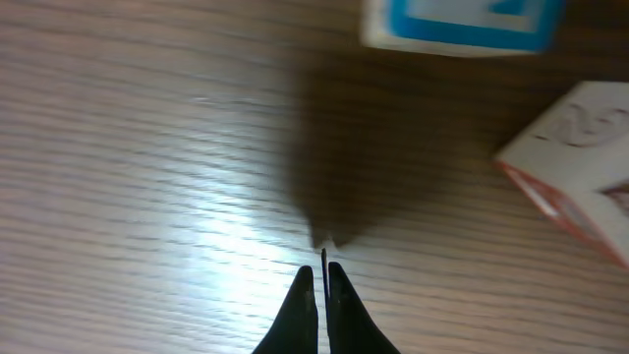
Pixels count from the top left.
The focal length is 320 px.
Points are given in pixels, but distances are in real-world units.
Q: I want to know how far the spot at pixel <57, 158> is from the spot at pixel <85, 309>. Round it.
A: roughly 6 cm
Q: I want to know how far the spot at pixel <139, 54> is from the spot at pixel <42, 96>. Round it.
A: roughly 3 cm
Q: I want to know how far the spot at pixel <525, 223> is from the spot at pixel <143, 190>. Round it.
A: roughly 12 cm
Q: Work out how far the spot at pixel <57, 158> is from the camera's viewpoint. Round it.
A: roughly 10 cm
